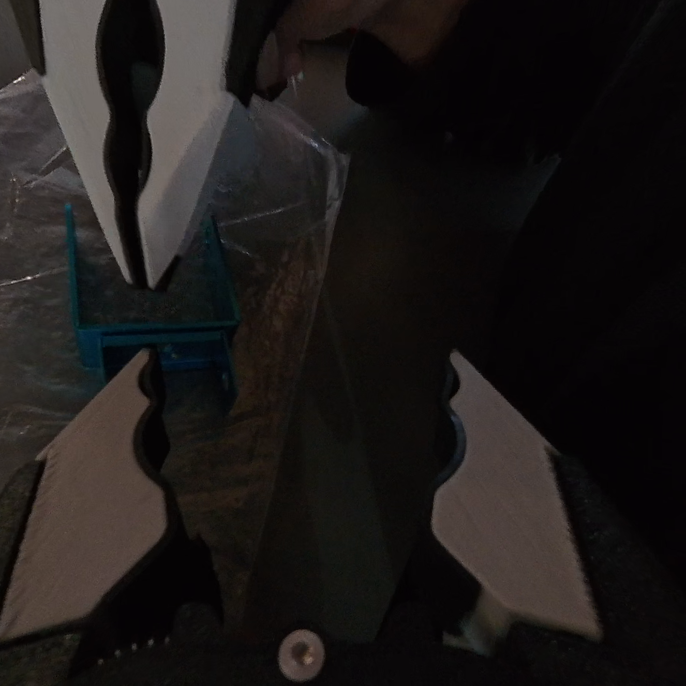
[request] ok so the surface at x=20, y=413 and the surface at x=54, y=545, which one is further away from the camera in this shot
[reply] surface at x=20, y=413
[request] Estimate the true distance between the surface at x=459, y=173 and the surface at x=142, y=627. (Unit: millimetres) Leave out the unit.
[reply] 347
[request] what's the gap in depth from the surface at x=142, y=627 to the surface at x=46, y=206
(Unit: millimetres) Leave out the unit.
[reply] 118
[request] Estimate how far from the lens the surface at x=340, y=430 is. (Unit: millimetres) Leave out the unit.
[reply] 177
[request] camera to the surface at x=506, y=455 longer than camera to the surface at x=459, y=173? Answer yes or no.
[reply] no
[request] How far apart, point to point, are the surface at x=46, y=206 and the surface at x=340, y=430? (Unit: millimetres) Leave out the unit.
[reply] 160
